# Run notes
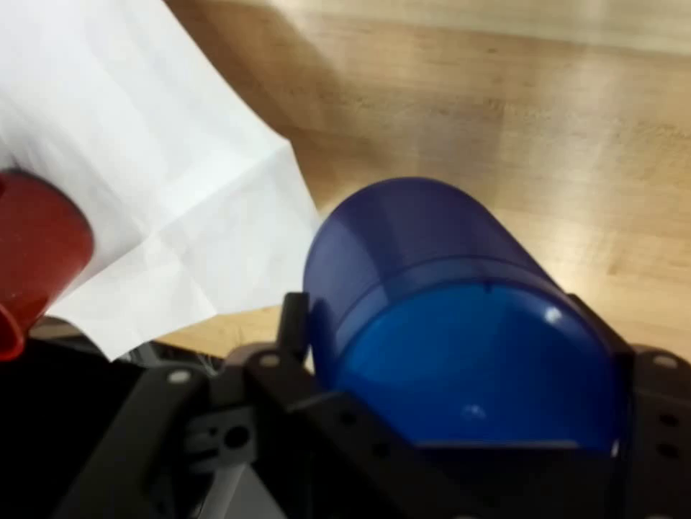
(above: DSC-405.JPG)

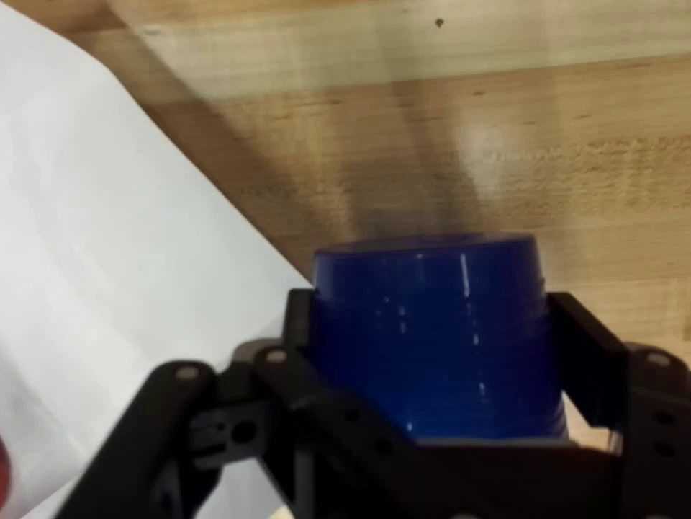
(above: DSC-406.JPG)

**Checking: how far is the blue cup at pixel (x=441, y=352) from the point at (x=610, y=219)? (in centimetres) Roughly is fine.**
10 cm

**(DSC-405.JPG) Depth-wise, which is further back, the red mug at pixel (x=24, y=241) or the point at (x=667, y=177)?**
The red mug at pixel (x=24, y=241)

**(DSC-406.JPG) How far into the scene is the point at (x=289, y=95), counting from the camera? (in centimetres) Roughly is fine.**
19 cm

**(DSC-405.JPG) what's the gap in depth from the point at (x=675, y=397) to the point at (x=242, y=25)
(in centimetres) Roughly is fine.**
12 cm

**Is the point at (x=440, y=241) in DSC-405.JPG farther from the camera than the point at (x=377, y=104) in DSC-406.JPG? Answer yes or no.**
No

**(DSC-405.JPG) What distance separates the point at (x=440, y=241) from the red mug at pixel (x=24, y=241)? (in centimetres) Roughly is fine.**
26 cm

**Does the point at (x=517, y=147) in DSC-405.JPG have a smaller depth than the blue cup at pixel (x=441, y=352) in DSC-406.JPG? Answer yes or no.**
No

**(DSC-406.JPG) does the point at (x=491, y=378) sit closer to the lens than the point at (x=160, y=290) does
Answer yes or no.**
Yes

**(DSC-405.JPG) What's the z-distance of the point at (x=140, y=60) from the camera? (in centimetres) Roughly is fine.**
24 cm

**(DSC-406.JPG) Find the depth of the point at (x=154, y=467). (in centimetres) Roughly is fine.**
8 cm

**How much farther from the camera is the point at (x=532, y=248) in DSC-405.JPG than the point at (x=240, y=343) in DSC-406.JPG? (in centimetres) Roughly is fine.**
5 cm

